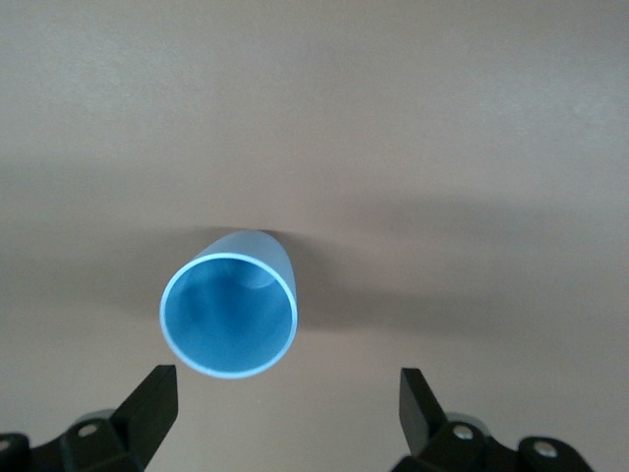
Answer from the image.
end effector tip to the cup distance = 0.139 meters
